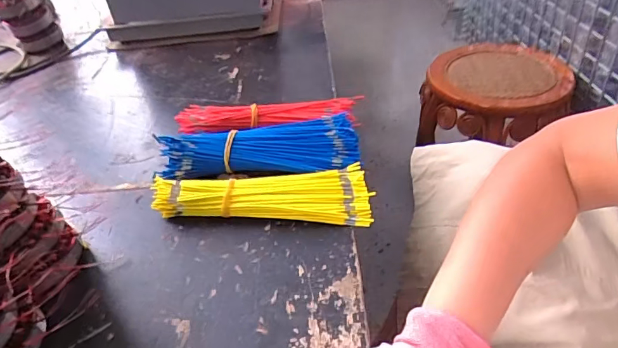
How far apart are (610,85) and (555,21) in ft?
0.792

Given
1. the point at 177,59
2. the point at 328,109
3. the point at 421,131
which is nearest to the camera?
the point at 328,109

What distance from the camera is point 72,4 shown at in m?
1.108

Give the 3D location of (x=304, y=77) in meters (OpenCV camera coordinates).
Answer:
(-0.007, -0.158, 0.722)

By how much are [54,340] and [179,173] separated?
0.711 ft

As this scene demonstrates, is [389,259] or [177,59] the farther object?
[389,259]

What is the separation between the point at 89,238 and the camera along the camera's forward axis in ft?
1.606

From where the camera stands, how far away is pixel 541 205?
0.334 metres

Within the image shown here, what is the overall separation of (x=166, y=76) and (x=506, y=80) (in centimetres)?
73.7

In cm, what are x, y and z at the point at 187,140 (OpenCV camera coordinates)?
(-14.8, -4.1, 54.1)

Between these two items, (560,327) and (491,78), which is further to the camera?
(491,78)

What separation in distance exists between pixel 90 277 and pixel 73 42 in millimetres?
696

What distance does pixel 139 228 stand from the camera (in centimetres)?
49.8

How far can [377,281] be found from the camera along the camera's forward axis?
1072 millimetres

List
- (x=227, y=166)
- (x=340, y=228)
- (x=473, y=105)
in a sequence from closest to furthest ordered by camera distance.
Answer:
1. (x=340, y=228)
2. (x=227, y=166)
3. (x=473, y=105)

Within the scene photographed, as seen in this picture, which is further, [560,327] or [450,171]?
[450,171]

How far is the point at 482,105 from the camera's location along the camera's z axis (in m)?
0.946

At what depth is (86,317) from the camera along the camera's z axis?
41.1cm

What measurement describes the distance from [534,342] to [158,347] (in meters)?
0.348

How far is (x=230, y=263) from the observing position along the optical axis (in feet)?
1.456

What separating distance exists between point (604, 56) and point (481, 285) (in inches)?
33.27

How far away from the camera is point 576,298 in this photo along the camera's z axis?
16.23 inches

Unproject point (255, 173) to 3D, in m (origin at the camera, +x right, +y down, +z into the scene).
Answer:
(-0.065, 0.000, 0.536)
